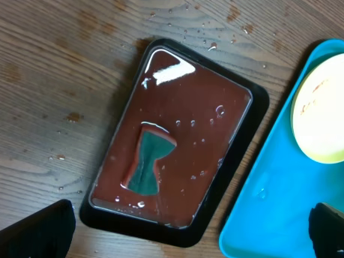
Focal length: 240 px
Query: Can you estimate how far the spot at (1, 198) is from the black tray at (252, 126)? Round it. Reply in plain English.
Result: Approximately 37 centimeters.
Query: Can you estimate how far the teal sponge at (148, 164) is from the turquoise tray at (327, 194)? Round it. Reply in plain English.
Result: Approximately 36 centimeters.
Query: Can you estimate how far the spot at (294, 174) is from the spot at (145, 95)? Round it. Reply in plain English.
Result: Approximately 30 centimeters.
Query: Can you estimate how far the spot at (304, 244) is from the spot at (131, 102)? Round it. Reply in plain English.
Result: Approximately 44 centimeters.
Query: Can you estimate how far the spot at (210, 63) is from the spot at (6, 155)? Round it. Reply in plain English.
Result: Approximately 30 centimeters.
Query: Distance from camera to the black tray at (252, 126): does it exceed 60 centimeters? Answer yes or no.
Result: no
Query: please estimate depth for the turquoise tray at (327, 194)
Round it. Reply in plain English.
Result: Somewhere near 45 centimeters.
